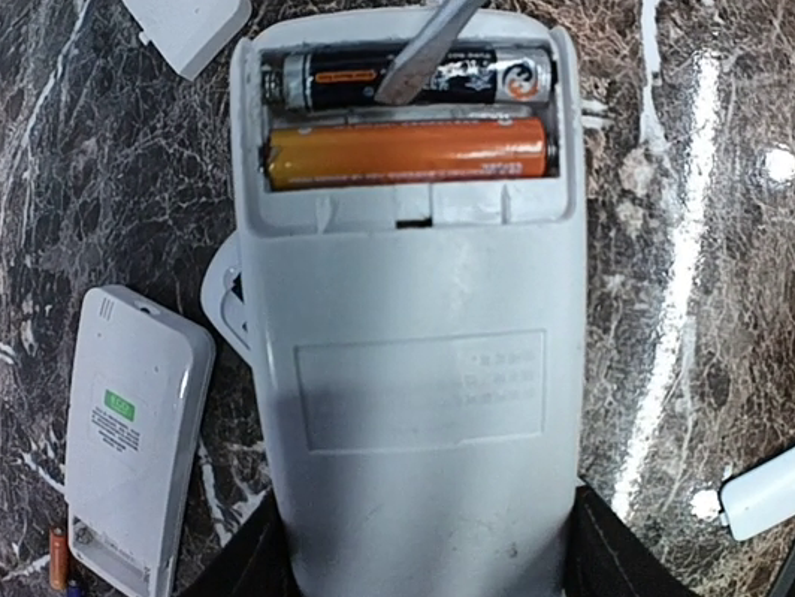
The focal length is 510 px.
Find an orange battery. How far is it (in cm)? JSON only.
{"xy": [411, 151], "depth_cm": 7.2}
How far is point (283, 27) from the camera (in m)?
0.071
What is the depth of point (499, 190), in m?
0.073
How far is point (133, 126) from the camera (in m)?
0.174
